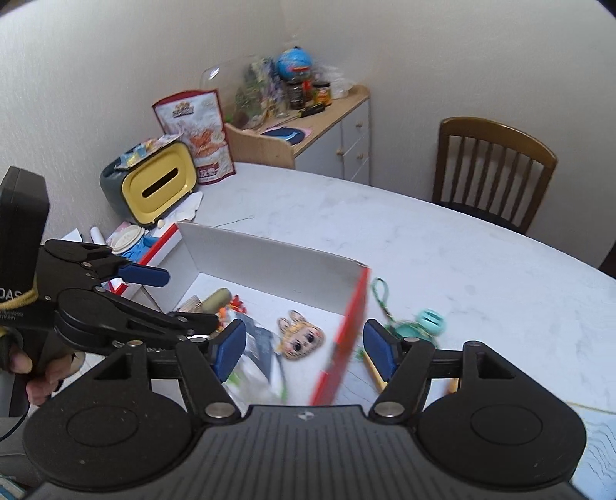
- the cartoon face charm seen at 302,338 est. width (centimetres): 5.4
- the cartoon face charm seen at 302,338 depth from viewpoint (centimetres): 33.0
